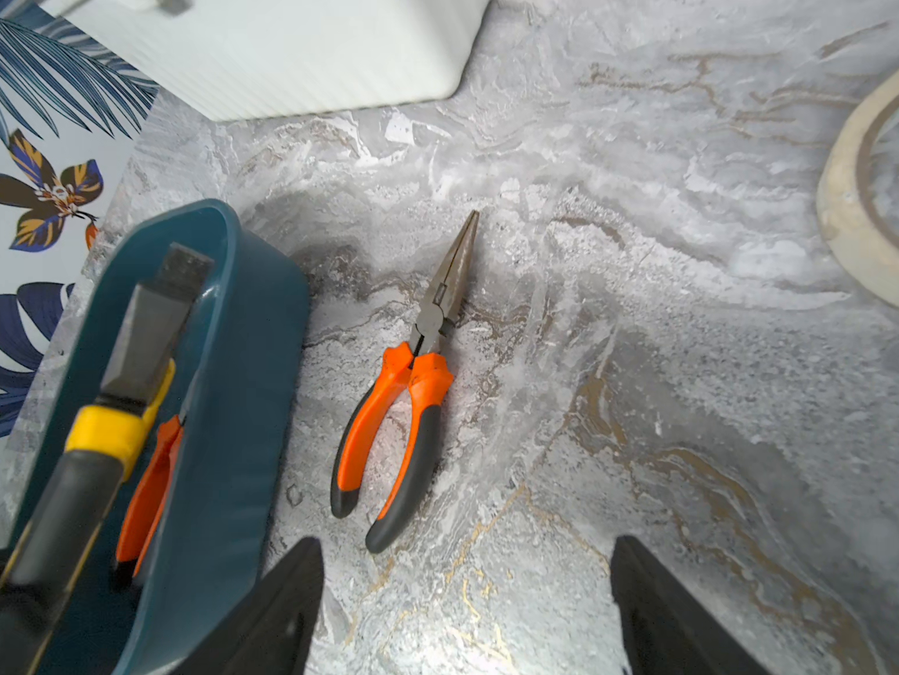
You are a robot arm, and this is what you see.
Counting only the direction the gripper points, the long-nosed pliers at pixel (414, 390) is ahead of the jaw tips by 93 mm.
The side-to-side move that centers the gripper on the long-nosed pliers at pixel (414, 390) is 28 mm left.
